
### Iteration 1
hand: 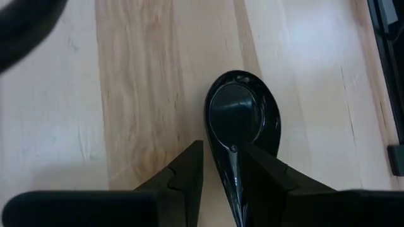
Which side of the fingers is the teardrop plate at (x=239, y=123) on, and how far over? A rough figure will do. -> Right: 1 centimeter

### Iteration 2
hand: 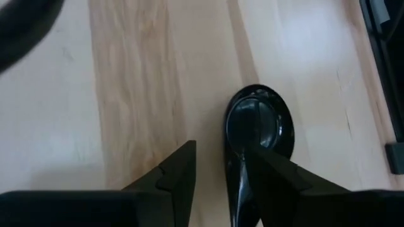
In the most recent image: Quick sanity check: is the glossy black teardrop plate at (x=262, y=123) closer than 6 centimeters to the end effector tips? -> Yes
